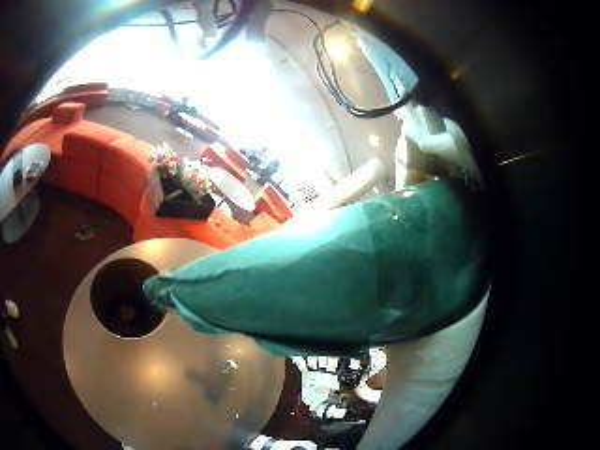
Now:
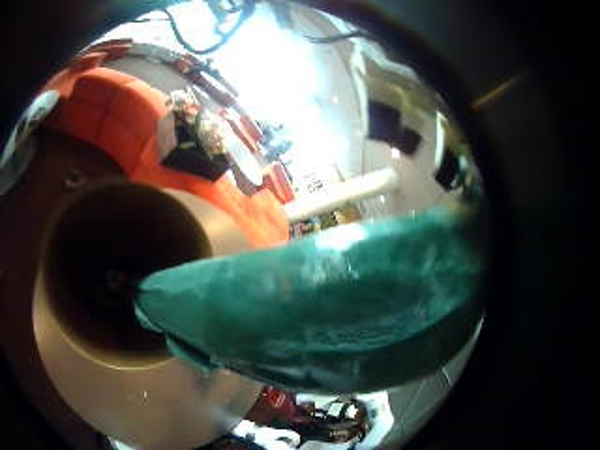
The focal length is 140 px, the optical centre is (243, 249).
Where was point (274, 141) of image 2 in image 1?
[262, 164]
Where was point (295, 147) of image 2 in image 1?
[283, 165]
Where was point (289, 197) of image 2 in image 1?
[286, 215]
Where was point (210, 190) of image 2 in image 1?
[203, 230]
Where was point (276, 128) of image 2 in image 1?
[260, 152]
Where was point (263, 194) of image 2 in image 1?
[260, 218]
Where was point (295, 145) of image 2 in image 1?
[282, 163]
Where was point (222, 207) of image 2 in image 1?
[216, 243]
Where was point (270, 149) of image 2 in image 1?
[260, 171]
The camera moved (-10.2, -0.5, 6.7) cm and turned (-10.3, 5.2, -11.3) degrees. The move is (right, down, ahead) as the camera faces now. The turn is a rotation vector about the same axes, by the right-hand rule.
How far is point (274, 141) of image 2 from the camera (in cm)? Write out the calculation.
Match in image 1: (262, 164)
Lens distortion: too large to triangulate
Estimated depth: about 401.5 cm
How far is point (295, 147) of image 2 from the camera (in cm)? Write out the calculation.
Match in image 1: (283, 165)
Lens distortion: too large to triangulate
Estimated depth: about 388.3 cm
